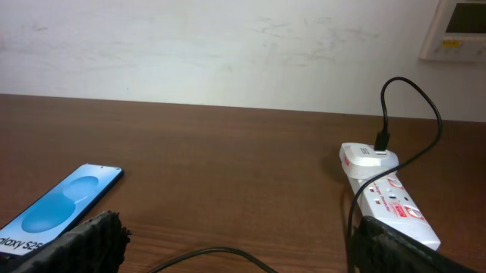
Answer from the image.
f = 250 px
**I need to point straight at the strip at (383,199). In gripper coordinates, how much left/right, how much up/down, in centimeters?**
Right 18.2 cm, then down 13.3 cm.

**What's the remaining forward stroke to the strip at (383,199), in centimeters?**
Around 18.2 cm.

